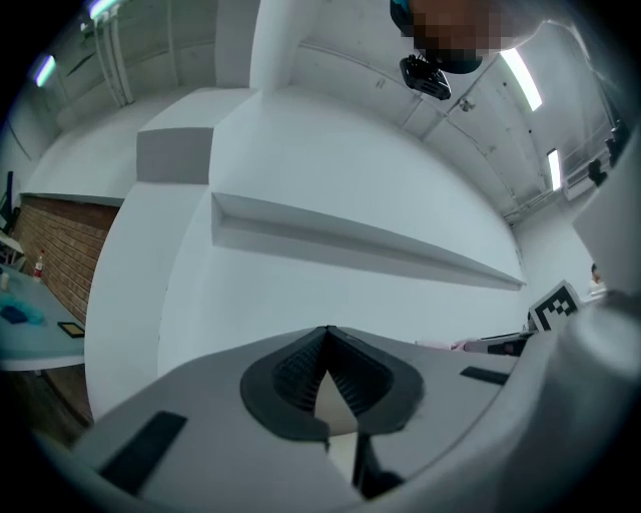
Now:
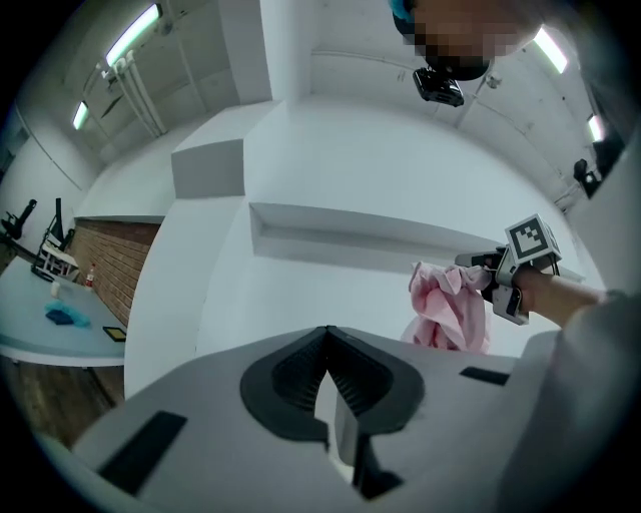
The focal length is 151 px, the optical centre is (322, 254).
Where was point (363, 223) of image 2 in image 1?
[320, 222]
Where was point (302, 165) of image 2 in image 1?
[269, 160]
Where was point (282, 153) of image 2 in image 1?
[251, 145]
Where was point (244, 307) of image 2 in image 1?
[203, 297]
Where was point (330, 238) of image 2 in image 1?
[288, 233]
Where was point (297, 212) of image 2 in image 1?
[260, 207]
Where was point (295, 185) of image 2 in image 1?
[260, 180]
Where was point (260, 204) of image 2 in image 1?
[223, 195]
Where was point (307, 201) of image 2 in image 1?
[270, 197]
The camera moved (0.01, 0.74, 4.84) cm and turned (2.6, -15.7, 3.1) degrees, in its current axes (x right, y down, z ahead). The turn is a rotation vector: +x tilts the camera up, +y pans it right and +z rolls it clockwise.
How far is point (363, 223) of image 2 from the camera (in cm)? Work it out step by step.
Same point in image 1: (320, 222)
Lens distortion: small
Without the rotation = (320, 222) rotated by (-2.6, 15.7, -3.1) degrees = (360, 227)
Shift in y = 227 − 223 = 4 px, too small to triangulate
Depth ≈ 55.1 cm
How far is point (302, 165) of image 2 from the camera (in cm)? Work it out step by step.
Same point in image 1: (269, 160)
Lens distortion: too large to triangulate
Depth ≈ 58.3 cm
